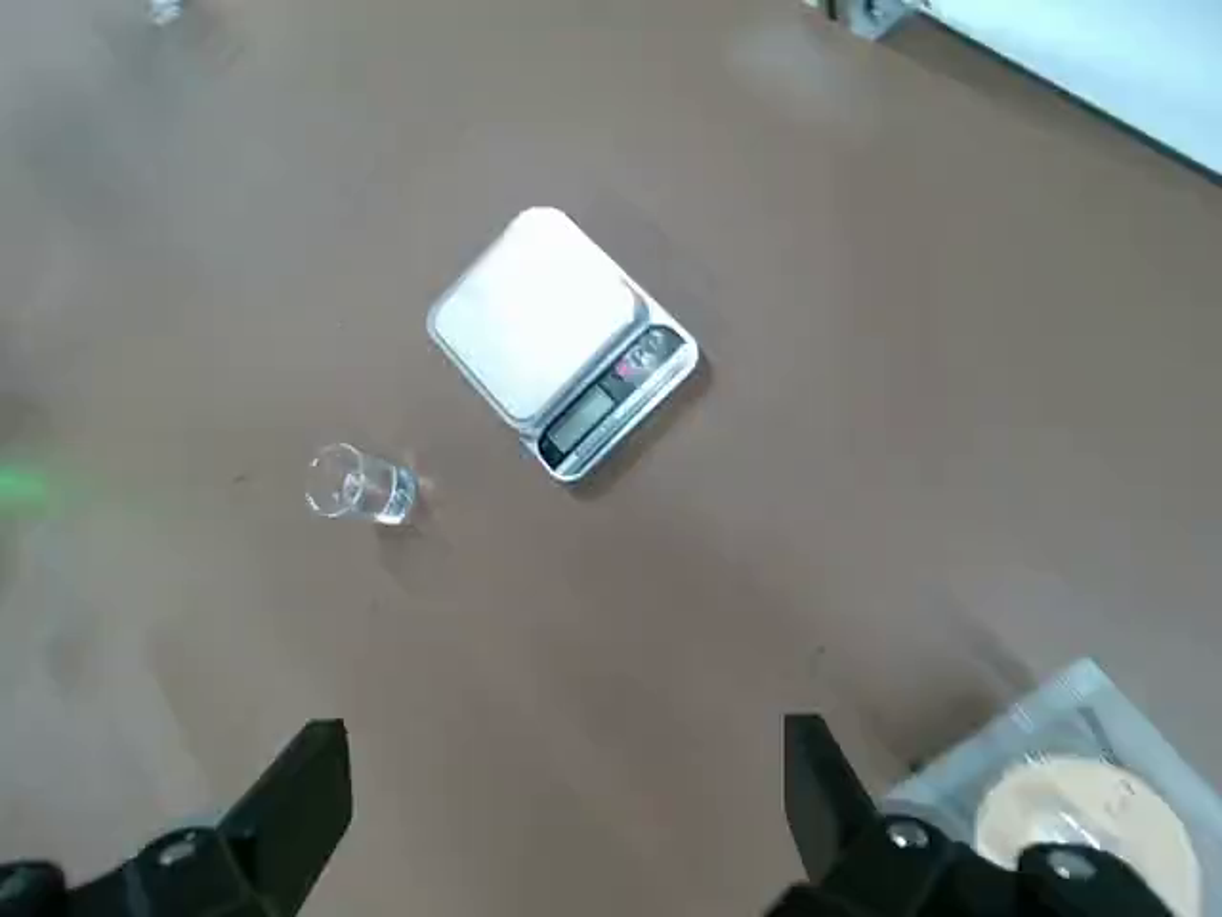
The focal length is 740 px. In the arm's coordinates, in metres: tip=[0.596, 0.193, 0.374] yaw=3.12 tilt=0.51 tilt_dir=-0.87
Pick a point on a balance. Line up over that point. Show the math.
Balance: pixel (552, 339)
Spot straight below the gripper: (796, 677)
Gap right in the picture ≈ -0.163 m
Gap up in the picture ≈ 0.253 m
Picture right, in the arm's axes = (cos(yaw), sin(yaw)) = (cos(3.12), sin(3.12)) = (-1.000, 0.022)
Picture up, in the arm's axes = (-sin(yaw), cos(yaw)) = (-0.022, -1.000)
Move = gap right × picture right + gap up × picture up = -0.163 × (-1.000, 0.022) + 0.253 × (-0.022, -1.000) = (0.157, -0.257) m
Goal = tip + move = (0.596, 0.193) + (0.157, -0.257) = (0.753, -0.064) m
Length of the move = √(0.157² + (-0.257)²) = 0.301 m
Lined up already (within 0.02 m)? 0.301 ≥ 0.02, so no
